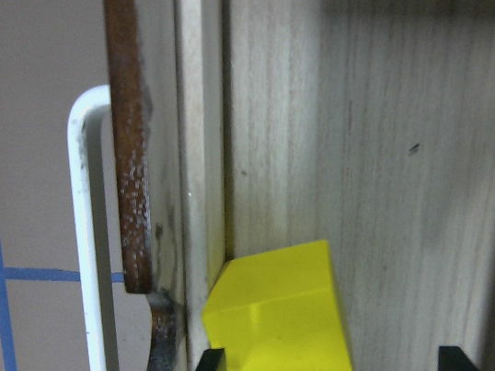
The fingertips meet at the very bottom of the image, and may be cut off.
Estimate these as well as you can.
**Question:** Fingers closer to the block at pixel <272, 314> or the white handle at pixel <90, 107>?
**Answer:** The block.

